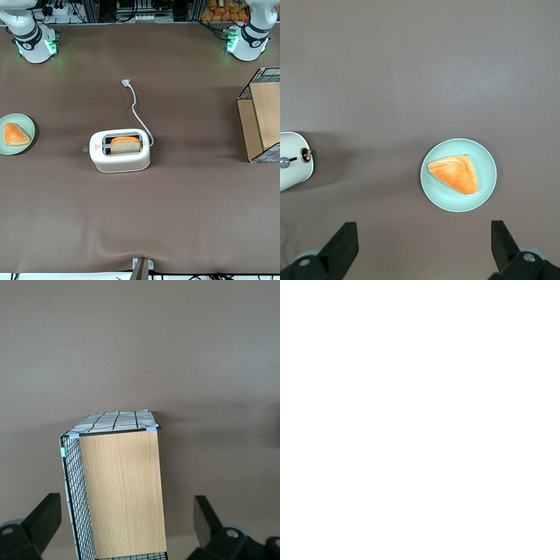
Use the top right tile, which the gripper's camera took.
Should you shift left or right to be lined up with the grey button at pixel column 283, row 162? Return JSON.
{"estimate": "left"}
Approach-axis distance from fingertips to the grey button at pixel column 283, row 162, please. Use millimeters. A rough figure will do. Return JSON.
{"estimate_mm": 307}
